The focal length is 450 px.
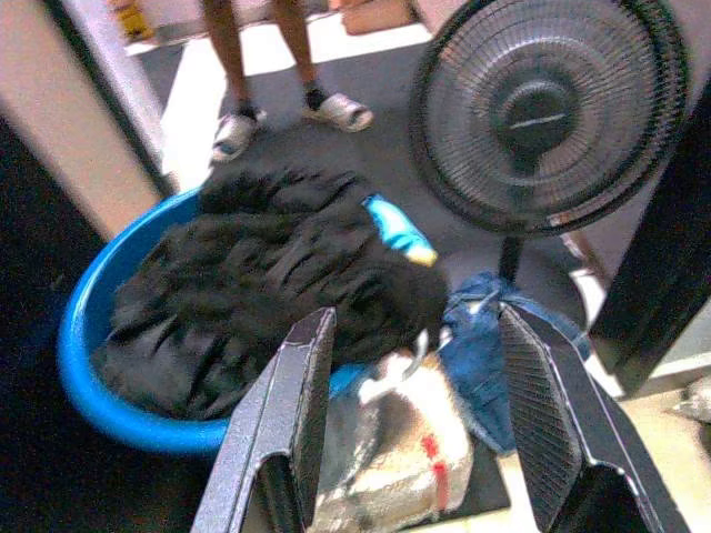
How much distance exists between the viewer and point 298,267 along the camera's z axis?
12.69 inches

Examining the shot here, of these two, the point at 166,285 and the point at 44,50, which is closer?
the point at 166,285

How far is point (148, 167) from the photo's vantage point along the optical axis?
3.633 feet

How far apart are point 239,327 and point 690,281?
0.586m

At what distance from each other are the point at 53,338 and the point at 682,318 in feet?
2.474

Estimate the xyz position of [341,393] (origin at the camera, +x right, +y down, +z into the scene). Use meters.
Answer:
(-0.012, 0.089, 0.319)

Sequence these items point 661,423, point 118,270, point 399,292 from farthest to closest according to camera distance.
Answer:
point 661,423
point 118,270
point 399,292

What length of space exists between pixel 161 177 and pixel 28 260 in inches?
32.70

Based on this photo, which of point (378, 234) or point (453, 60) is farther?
point (453, 60)

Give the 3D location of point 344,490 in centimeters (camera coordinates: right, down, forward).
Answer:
(-1.6, 27.2, 55.2)

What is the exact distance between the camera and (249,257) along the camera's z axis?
1.267 ft

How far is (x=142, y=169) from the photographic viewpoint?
3.568 feet

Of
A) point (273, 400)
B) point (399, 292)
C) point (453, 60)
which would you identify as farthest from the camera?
point (453, 60)

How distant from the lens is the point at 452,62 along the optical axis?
55.3 centimetres

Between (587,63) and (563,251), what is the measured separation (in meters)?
0.527

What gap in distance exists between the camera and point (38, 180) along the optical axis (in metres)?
0.411

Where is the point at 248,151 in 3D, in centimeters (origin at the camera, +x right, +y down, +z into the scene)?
(-32.4, -34.0, 133.7)

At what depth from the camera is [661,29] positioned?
0.500 metres

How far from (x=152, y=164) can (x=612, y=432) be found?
1209 mm

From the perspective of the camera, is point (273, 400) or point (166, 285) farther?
point (166, 285)

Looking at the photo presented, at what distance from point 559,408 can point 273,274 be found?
10.70 inches

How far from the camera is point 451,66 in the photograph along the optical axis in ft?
1.818

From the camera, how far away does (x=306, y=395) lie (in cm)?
8.0
